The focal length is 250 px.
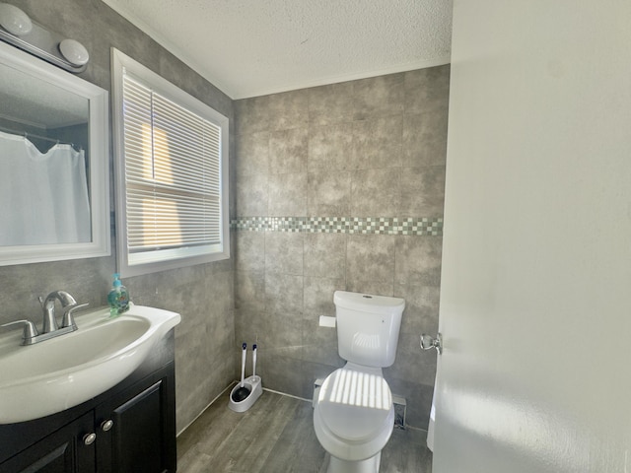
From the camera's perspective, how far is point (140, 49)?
4.35 ft

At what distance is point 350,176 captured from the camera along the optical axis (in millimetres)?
1774

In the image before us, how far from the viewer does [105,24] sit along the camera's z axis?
3.81 ft

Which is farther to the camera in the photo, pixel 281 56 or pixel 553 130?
pixel 281 56

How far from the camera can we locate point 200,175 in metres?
1.76

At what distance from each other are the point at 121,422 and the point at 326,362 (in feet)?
4.11

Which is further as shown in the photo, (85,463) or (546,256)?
(85,463)

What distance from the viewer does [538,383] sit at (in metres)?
0.26

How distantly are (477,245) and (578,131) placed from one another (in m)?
0.31

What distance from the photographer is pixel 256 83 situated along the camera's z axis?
186 centimetres

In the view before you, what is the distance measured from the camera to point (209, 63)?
1.65 m

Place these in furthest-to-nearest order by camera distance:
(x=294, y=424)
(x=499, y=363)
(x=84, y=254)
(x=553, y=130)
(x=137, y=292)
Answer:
(x=294, y=424) → (x=137, y=292) → (x=84, y=254) → (x=499, y=363) → (x=553, y=130)

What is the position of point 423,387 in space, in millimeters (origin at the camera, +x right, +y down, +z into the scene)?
(734, 1029, 1685)

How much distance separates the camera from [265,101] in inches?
76.6

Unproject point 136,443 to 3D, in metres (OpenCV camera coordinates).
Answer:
(-0.75, 0.87, 1.04)

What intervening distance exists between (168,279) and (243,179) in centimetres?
95

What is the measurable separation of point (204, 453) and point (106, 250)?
1329 millimetres

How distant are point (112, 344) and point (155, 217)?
703 millimetres

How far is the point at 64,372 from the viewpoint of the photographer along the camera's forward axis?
70cm

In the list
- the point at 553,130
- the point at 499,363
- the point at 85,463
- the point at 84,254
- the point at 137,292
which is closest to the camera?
the point at 553,130

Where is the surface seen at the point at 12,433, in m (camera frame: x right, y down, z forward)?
(-0.84, 0.54, 0.69)

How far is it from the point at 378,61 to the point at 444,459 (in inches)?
77.9

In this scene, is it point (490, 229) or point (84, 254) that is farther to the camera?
point (84, 254)
